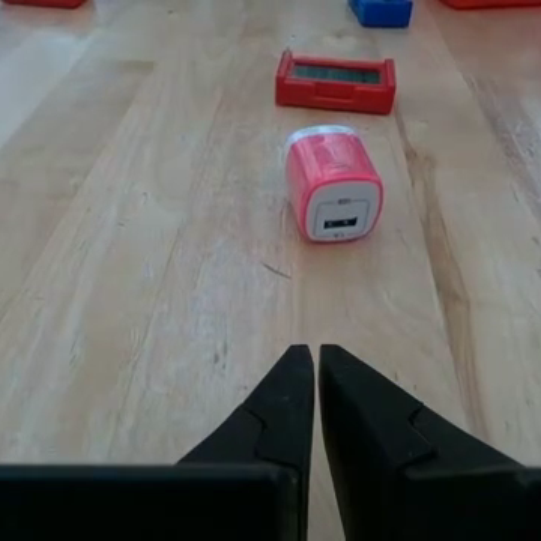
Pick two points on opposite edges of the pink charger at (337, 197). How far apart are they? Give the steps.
Actual size ≈ 4.3 cm
Edge pixels: (323, 125), (345, 239)
Size in pixels = √((345 - 323)² + (239 - 125)²) = 116 px
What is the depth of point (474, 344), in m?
0.150
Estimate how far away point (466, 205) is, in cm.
20.0
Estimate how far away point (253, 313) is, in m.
0.157
